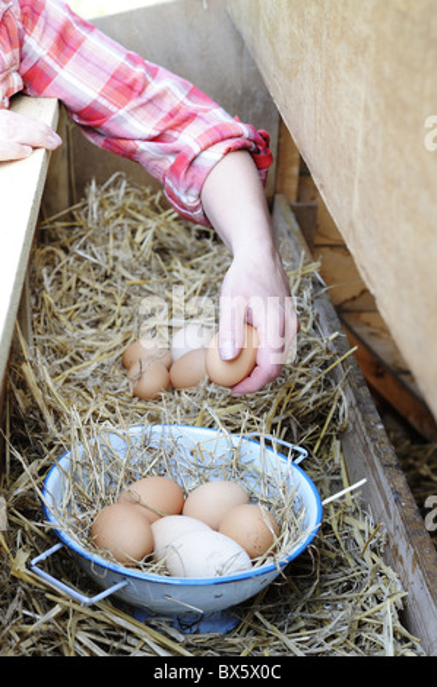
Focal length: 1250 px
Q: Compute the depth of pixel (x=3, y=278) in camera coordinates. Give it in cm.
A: 98.5cm
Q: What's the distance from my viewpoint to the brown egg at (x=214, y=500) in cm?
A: 109.5cm
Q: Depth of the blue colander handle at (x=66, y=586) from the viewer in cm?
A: 99.1cm
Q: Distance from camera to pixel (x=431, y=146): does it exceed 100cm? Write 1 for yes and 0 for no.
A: 0
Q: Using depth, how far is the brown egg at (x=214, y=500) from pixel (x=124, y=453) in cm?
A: 12.3cm
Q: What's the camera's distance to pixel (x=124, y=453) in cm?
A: 117.9cm
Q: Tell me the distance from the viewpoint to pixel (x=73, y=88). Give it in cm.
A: 139.8cm
